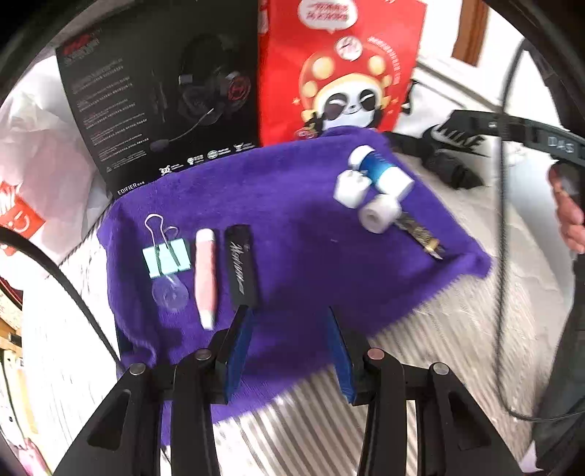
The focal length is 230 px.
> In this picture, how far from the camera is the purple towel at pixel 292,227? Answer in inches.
Its depth is about 8.3 inches.
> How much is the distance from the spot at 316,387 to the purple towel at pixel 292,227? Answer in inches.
Looks like 5.6 inches.
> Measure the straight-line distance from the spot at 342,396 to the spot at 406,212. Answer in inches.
Around 8.2 inches.
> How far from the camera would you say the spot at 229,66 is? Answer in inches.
6.5 inches or so.
